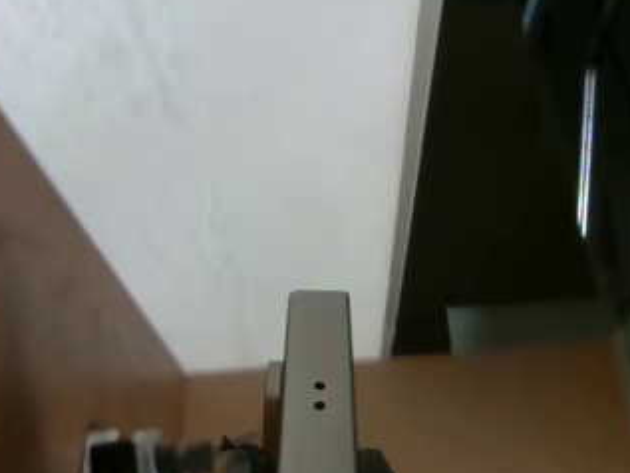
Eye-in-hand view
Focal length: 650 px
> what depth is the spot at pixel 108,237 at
Approximately 767 millimeters
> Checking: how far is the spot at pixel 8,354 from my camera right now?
Approximately 554 millimeters
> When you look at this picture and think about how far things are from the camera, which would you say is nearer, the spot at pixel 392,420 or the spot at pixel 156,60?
The spot at pixel 156,60
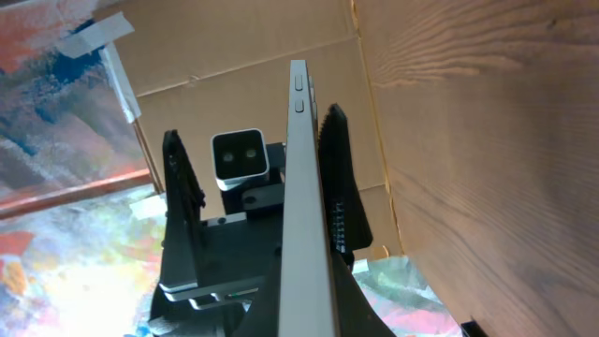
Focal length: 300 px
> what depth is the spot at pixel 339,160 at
Approximately 138 millimeters
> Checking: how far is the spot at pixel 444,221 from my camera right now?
Approximately 486 millimeters
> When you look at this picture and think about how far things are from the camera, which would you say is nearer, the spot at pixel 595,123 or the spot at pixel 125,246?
The spot at pixel 595,123
